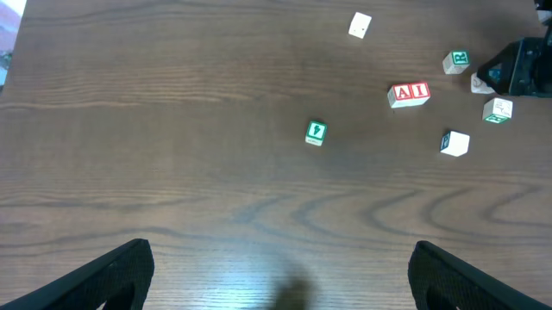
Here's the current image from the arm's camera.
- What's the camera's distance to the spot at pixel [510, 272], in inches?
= 16.8
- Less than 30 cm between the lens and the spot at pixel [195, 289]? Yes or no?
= No.
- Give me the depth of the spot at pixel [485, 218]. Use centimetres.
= 45.0
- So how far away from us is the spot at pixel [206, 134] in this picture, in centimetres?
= 51.4
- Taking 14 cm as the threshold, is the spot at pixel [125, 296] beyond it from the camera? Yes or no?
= No.
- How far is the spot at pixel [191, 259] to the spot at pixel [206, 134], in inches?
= 8.5
